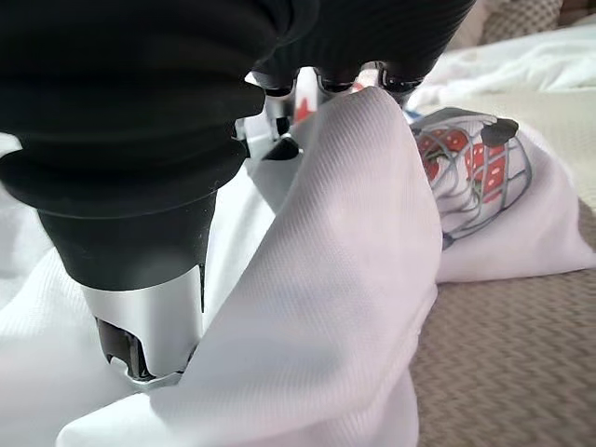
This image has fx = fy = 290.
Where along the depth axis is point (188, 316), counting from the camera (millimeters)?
77 mm
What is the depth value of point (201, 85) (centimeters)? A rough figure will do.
5 cm
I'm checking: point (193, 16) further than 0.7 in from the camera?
yes
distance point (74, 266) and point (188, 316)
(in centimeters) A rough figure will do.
3 cm
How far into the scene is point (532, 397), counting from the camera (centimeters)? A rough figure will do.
9 cm
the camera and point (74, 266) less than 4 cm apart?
no
